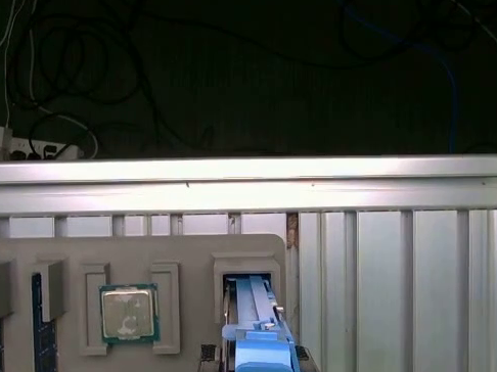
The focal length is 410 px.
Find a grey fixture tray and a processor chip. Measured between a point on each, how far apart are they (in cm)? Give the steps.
Grey fixture tray: pixel (183, 252), depth ≈ 27.1 cm
Processor chip: pixel (129, 315), depth ≈ 25.9 cm
Gap in the image plane ≈ 5.1 cm
Depth gap = 27.1 - 25.9 = 1.2 cm
Straight-line distance = √(gap in the image plane² + depth gap²) = √(5.1² + 1.2²) = 5.2 cm
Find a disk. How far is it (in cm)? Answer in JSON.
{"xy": [260, 360], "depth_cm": 12.7}
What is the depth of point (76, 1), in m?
1.101
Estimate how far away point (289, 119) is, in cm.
111.4
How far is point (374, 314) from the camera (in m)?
0.283
